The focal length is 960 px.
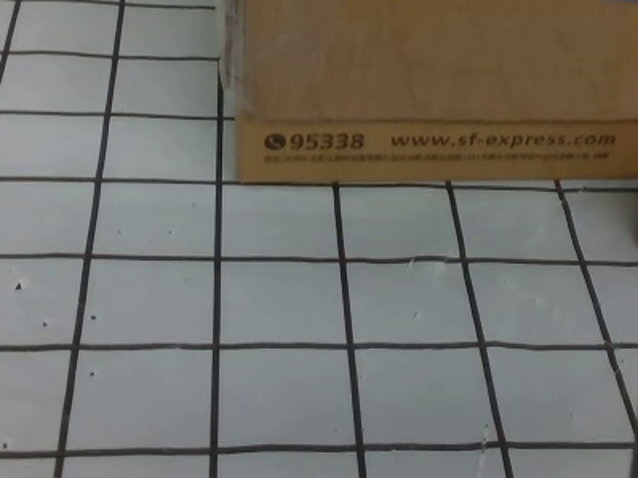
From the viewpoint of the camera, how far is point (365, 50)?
347mm

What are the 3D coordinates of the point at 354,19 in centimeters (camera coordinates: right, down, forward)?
(1.2, -7.7, 33.6)

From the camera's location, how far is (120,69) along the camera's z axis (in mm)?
448

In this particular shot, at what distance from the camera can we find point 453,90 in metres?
0.366

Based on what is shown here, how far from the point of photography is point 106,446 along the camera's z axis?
1.064ft

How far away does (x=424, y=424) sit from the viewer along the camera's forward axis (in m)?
0.337

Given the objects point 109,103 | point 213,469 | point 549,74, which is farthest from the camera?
point 109,103

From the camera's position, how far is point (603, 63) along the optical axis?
36.0 cm

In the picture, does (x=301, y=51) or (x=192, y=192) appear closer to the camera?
(x=301, y=51)

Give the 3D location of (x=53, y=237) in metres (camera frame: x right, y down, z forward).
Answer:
(-0.104, -0.001, 0.381)

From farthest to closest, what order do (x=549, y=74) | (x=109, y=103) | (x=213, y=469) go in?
(x=109, y=103) → (x=549, y=74) → (x=213, y=469)

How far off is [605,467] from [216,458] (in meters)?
0.131

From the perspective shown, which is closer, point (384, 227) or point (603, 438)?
point (603, 438)

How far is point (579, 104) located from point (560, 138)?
2.1 cm

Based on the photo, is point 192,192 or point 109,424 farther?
point 192,192

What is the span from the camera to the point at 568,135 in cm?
39.3

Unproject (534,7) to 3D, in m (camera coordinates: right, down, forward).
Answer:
(0.076, -0.082, 0.337)

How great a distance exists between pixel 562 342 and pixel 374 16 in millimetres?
140

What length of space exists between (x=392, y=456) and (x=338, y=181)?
0.128 metres

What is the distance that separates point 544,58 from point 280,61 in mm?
98

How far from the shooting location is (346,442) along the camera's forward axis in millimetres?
331

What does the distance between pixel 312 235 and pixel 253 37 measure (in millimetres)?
88

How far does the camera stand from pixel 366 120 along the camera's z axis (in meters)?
0.378
